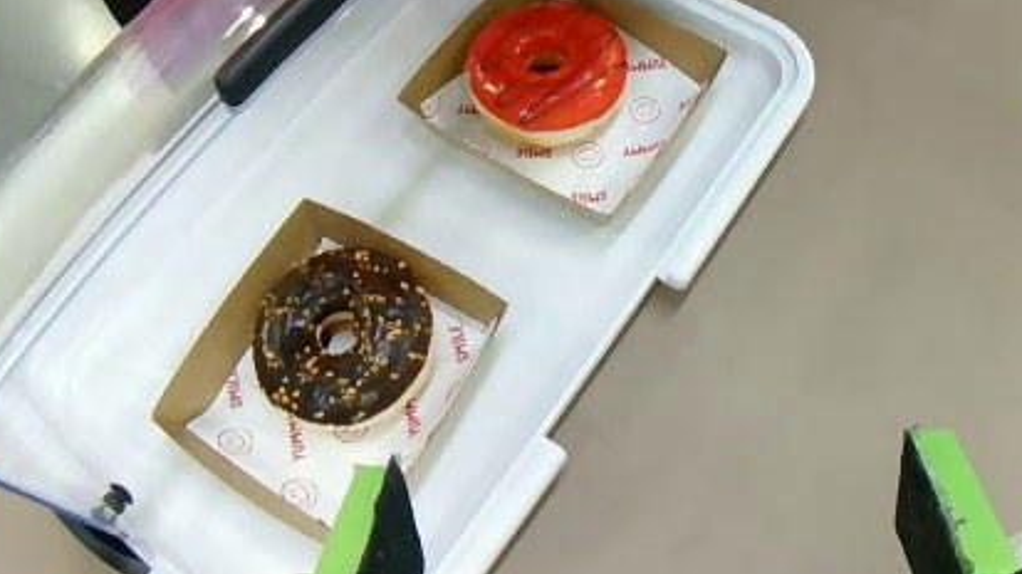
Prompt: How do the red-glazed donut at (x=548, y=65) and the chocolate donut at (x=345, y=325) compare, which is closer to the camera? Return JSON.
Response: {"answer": "chocolate donut"}

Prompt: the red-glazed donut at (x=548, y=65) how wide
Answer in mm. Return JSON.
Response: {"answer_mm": 88}

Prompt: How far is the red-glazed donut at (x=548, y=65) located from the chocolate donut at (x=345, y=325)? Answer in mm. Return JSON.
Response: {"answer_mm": 185}

